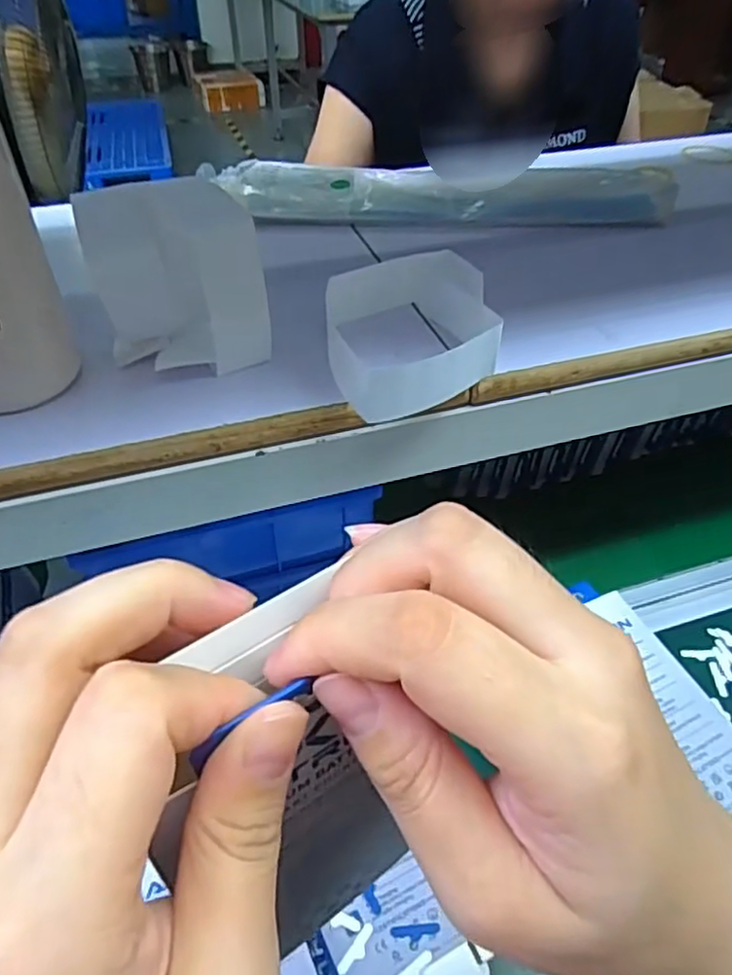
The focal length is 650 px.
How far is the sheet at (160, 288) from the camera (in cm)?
30.1
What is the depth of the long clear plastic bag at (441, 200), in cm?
48.1
